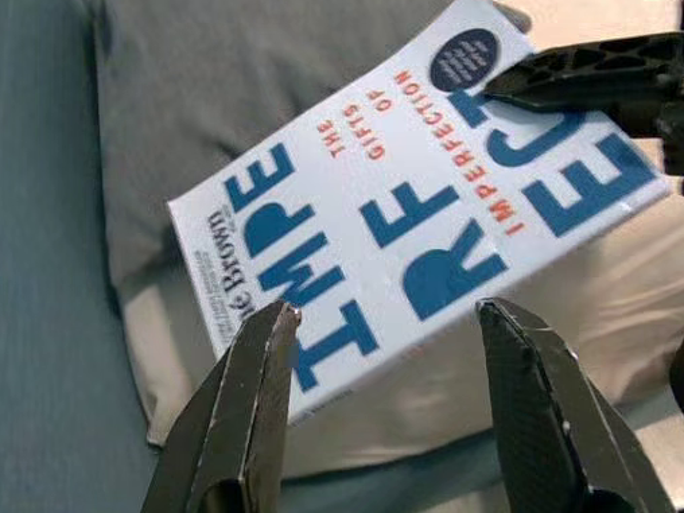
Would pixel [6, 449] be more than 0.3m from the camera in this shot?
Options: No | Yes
No
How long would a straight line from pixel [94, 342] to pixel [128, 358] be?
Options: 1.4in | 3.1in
1.4in
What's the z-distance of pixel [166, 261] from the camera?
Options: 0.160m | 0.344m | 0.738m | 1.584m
0.344m
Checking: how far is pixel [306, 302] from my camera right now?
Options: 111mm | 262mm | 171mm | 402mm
262mm
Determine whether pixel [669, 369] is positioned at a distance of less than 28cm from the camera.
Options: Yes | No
No
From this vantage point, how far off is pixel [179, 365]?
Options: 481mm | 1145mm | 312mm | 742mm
312mm
